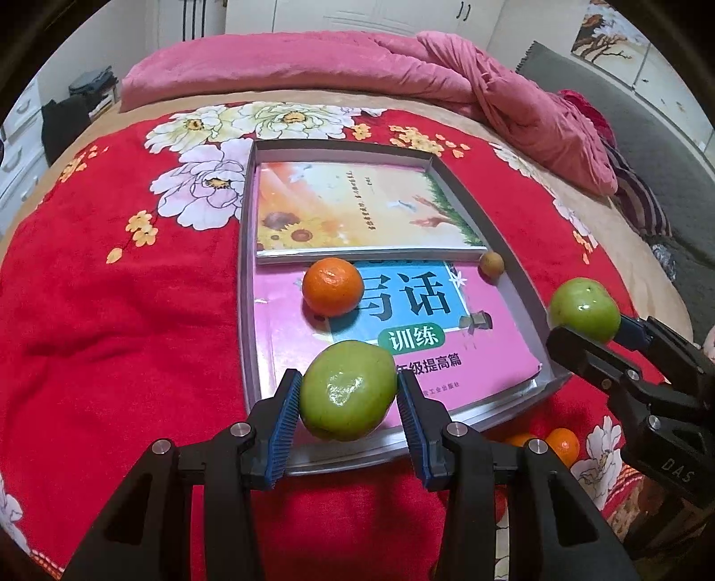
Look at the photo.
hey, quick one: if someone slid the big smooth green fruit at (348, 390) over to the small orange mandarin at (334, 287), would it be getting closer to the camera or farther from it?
farther

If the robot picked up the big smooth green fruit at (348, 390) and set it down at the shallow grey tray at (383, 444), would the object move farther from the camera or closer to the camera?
farther

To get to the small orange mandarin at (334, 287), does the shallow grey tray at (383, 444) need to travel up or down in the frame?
up

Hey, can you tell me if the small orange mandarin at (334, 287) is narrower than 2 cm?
No.

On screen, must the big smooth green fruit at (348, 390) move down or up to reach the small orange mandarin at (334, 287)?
up

